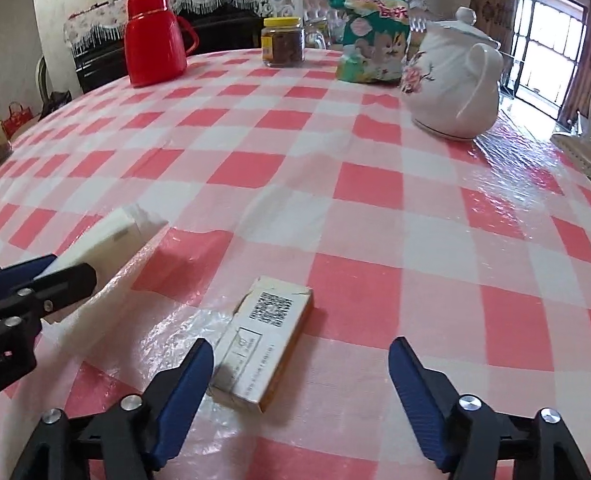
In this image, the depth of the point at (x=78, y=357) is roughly 13.4 centimeters.
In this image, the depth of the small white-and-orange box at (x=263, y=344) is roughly 12.8 centimeters.
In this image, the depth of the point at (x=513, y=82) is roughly 355.5 centimeters.
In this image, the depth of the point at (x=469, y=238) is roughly 19.5 centimeters.
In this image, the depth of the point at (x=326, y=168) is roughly 25.6 centimeters.
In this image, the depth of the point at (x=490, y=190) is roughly 24.2 centimeters.
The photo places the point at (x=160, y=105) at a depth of 42.0 centimeters.
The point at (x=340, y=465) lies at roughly 10.0 centimeters from the camera.
